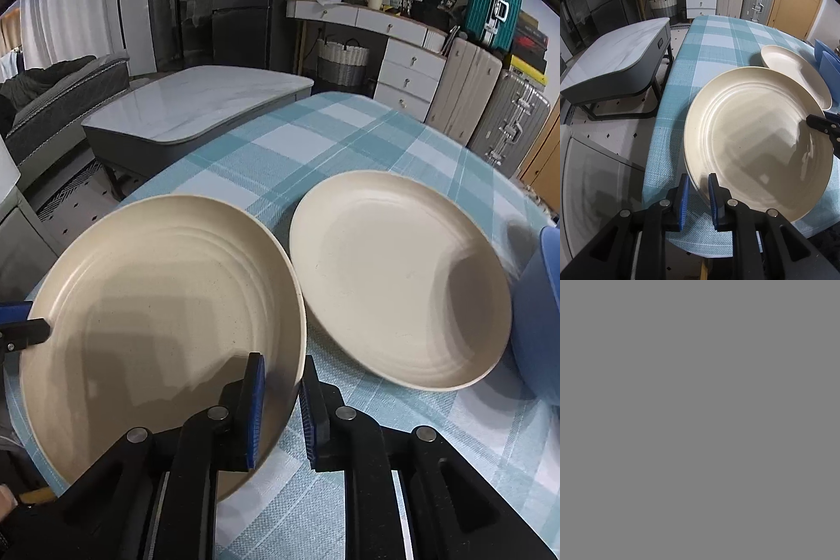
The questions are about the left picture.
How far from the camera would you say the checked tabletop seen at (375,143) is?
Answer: approx. 322 millimetres
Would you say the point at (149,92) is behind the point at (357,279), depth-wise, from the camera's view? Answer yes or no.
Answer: yes
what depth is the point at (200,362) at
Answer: approx. 143 millimetres
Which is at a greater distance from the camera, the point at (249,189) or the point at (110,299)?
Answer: the point at (249,189)
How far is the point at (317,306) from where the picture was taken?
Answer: approx. 180 millimetres
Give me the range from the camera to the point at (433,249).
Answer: approx. 220 millimetres
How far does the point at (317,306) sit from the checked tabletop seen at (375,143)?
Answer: approx. 279 millimetres
